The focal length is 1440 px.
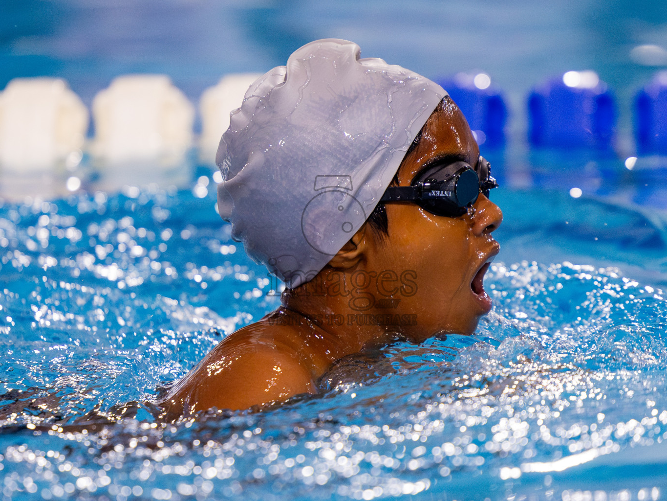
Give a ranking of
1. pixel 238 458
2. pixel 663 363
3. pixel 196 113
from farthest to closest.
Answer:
1. pixel 196 113
2. pixel 663 363
3. pixel 238 458

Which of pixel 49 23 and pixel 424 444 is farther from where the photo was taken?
pixel 49 23

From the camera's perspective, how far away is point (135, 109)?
15959 millimetres

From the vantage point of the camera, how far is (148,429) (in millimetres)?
3081

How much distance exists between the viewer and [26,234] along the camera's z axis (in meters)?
8.64

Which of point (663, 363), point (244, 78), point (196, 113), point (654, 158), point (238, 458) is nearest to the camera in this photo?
point (238, 458)

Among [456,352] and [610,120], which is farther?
[610,120]

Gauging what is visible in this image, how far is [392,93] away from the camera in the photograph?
3.52 metres

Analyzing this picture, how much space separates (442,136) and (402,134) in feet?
0.46

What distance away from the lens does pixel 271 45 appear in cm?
2113

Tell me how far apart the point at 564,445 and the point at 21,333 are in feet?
10.1

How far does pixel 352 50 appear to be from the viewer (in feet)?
11.9

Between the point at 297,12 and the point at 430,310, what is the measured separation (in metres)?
18.2

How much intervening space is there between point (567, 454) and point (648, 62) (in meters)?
18.1

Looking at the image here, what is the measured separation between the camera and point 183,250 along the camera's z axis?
8.06 meters

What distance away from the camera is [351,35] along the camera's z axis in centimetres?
2091

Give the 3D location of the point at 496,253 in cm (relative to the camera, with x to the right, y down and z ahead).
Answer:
(43, 1, 381)

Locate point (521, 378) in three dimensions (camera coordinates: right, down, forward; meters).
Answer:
(0.45, 0.31, 3.47)

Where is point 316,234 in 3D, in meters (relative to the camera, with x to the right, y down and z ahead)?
(-0.04, -0.04, 3.53)

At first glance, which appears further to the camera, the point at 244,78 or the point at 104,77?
the point at 104,77

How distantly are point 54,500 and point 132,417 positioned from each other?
0.71 metres

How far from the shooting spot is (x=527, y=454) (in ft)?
9.10

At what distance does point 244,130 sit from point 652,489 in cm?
143
